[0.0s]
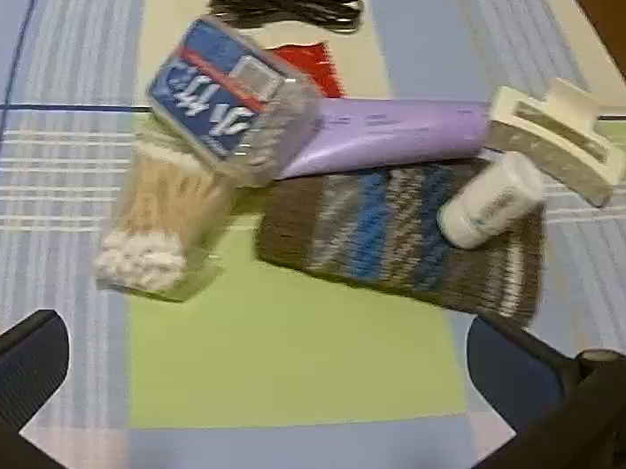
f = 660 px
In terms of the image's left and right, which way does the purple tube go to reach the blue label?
Left.

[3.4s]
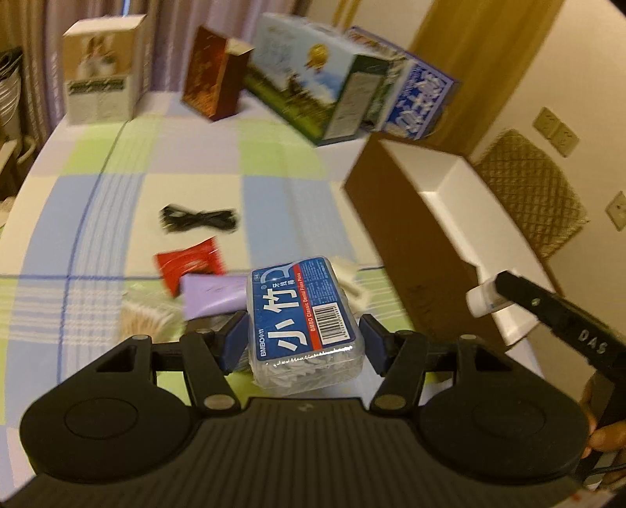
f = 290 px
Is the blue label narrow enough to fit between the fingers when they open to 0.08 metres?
Yes.

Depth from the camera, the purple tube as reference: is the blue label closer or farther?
Closer.

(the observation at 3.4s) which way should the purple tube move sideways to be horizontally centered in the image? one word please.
Right.

